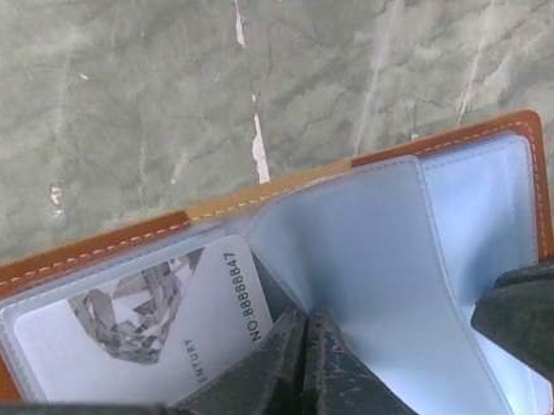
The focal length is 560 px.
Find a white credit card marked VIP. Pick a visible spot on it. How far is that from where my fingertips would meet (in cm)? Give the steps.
Where the fingertips would meet: at (308, 315), depth ≈ 14.9 cm
White credit card marked VIP: at (130, 342), depth ≈ 12.7 cm
Ahead = object depth - fingertip depth = 12.7 - 14.9 = -2.2 cm
Right of the fingertips ≈ -4.0 cm
Down from the fingertips ≈ 0.4 cm
Distance = √(ahead² + right² + down²) = √((-2.2)² + (-4.0)² + 0.4²) = 4.6 cm
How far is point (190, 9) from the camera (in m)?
0.125
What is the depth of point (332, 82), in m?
0.141
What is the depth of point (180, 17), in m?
0.125
